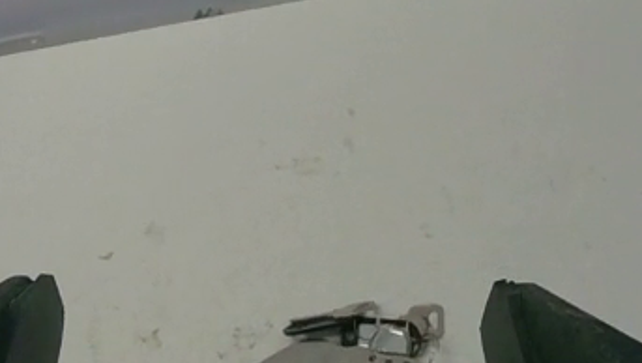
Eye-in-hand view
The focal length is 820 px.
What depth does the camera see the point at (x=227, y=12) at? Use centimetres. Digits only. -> 81.2
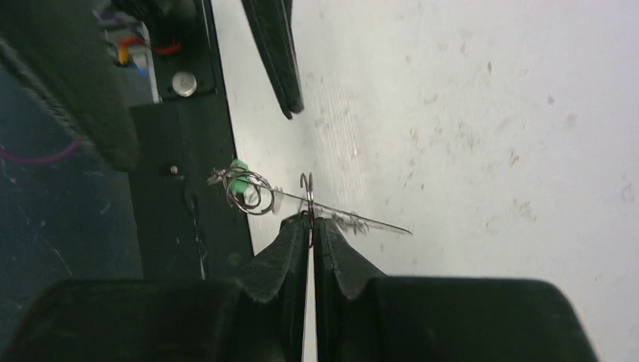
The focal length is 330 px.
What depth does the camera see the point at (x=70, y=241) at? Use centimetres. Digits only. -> 39.0
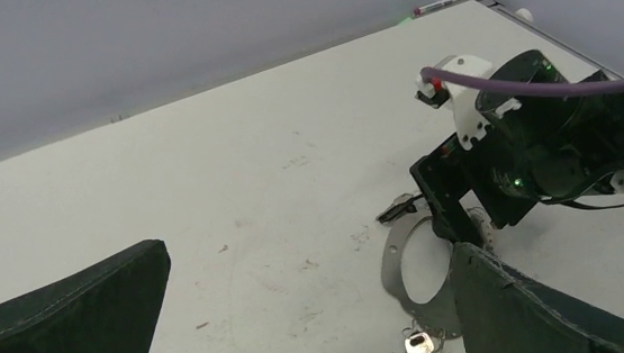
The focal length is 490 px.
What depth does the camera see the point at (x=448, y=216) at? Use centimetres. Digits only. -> 43.7
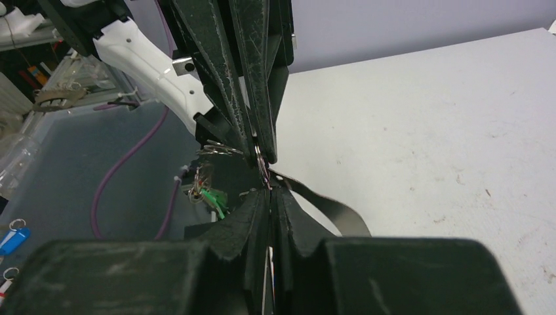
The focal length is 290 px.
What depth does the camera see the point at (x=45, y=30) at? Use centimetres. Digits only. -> 100.8
